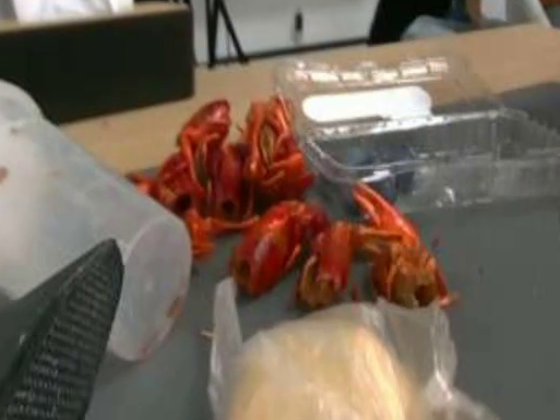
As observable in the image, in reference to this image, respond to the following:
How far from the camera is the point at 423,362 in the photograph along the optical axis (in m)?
0.177

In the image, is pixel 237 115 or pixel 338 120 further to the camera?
pixel 237 115

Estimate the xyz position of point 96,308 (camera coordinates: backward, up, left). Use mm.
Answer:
(-106, -14, 36)

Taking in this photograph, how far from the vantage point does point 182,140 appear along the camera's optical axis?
398 mm

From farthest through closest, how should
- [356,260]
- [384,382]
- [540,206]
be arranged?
[540,206]
[356,260]
[384,382]

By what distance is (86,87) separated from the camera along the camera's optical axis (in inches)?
21.27

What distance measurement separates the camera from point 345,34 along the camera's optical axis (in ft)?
9.944

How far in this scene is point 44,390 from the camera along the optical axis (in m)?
0.086

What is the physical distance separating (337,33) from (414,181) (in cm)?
274.2

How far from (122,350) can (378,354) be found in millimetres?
129

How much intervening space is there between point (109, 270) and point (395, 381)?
0.098 m

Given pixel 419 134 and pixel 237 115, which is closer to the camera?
pixel 419 134

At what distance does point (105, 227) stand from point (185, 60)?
0.366m

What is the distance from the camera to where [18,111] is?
0.289 m

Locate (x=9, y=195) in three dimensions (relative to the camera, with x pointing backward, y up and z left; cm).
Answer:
(-25.7, 0.5, 13.0)

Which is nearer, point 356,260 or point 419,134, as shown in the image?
point 356,260

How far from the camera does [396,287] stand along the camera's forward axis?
281 millimetres

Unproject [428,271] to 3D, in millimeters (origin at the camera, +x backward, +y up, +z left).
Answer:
(-280, -24, -79)

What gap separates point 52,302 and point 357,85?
44.7 cm

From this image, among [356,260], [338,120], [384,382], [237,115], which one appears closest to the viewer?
[384,382]

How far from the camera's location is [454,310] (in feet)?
0.962

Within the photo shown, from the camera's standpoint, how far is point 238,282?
11.84 inches

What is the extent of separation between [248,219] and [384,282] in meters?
0.113
